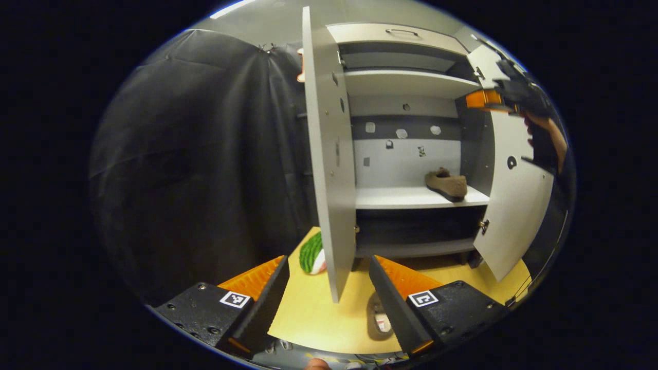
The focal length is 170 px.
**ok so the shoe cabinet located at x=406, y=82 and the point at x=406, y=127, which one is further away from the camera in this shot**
the point at x=406, y=127

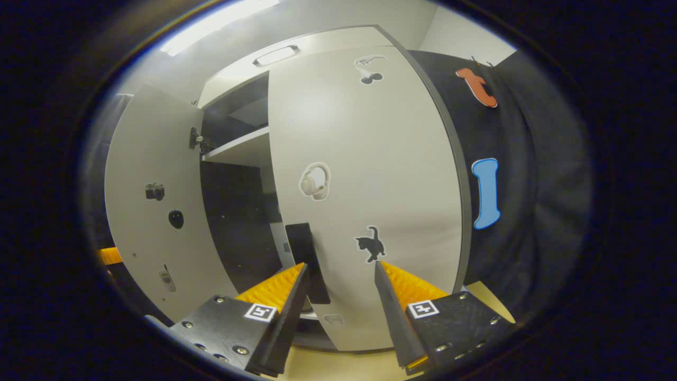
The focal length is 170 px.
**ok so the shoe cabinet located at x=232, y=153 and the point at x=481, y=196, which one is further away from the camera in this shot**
the point at x=481, y=196

